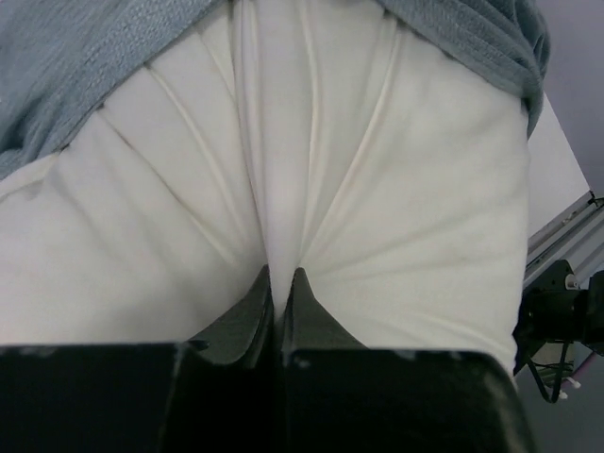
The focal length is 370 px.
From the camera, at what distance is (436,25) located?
0.830 feet

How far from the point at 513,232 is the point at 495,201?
25mm

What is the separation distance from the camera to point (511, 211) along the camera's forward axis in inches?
10.14

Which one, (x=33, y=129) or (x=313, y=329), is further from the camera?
(x=33, y=129)

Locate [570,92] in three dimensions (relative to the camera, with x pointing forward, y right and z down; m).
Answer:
(0.630, 0.465, -0.239)

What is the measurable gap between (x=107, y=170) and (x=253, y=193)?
7.8 centimetres

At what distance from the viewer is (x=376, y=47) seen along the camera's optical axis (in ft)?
0.792

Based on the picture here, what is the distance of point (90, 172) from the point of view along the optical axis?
195mm

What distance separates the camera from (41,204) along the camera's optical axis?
188 mm

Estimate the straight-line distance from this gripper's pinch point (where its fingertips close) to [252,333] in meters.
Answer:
0.068

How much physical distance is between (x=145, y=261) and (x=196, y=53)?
4.83 inches

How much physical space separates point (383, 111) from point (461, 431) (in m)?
0.234

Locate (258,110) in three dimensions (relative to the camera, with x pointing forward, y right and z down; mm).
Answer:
(205, -23, -66)

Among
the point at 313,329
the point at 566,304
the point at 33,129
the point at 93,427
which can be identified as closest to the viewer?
the point at 93,427

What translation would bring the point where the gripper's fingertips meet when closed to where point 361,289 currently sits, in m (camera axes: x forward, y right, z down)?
(0.063, 0.040, 0.016)

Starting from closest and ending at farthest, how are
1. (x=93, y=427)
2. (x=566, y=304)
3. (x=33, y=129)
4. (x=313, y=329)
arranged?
(x=93, y=427)
(x=313, y=329)
(x=33, y=129)
(x=566, y=304)

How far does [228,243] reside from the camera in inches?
8.01

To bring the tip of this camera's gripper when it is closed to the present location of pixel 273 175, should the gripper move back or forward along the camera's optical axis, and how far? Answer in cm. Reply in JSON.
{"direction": "forward", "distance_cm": 4.8}

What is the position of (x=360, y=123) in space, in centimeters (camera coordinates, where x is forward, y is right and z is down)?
(23.1, 3.8, -6.7)

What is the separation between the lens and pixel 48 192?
0.191 m

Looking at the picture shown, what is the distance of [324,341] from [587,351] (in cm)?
60.7

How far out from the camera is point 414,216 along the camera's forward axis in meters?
0.231

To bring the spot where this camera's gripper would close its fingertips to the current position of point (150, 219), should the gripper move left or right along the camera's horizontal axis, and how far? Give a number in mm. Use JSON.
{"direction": "left", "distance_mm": 74}

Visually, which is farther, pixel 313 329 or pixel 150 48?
pixel 150 48

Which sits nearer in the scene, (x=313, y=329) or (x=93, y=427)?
(x=93, y=427)

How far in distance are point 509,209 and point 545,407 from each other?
0.360 metres

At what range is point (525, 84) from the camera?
27.6cm
